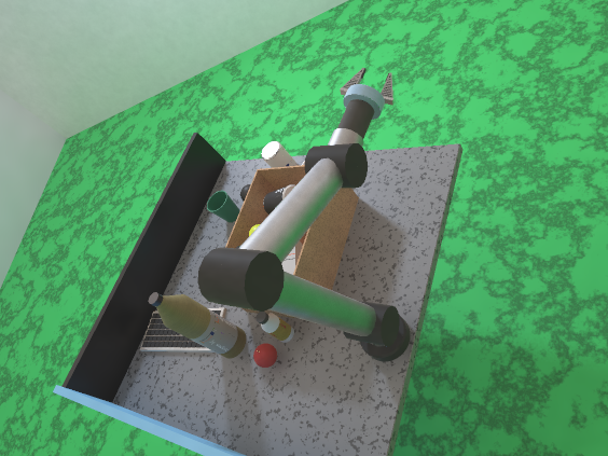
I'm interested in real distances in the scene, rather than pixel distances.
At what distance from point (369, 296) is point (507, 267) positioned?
0.90 m

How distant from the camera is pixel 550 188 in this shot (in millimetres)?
1952

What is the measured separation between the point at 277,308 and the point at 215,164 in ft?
3.74

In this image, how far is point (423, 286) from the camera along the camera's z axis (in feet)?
3.83

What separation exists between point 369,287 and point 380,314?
217 mm

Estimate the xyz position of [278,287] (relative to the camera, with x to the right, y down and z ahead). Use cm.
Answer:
(-3.8, 8.9, 74.2)

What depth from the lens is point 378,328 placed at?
1.02m

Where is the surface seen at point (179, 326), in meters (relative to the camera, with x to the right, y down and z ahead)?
(-0.299, 0.236, 1.188)

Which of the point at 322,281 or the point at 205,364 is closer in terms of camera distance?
the point at 322,281

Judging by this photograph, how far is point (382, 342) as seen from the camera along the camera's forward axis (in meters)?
1.03

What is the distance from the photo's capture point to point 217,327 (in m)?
1.27

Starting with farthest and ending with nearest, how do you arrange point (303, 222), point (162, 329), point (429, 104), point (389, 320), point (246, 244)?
1. point (429, 104)
2. point (162, 329)
3. point (389, 320)
4. point (303, 222)
5. point (246, 244)

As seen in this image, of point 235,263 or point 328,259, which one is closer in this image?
point 235,263

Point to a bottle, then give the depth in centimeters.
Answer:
(199,323), 122.0 centimeters

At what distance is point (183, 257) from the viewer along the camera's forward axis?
169.0cm

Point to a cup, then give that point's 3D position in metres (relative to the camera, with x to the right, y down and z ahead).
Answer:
[226, 209], at (-0.250, -0.059, 1.598)

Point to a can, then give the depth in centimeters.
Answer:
(277, 155), 155.0 centimeters

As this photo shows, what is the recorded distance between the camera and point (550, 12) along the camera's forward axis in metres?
2.44

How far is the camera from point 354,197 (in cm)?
139.6

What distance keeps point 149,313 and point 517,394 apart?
4.113ft
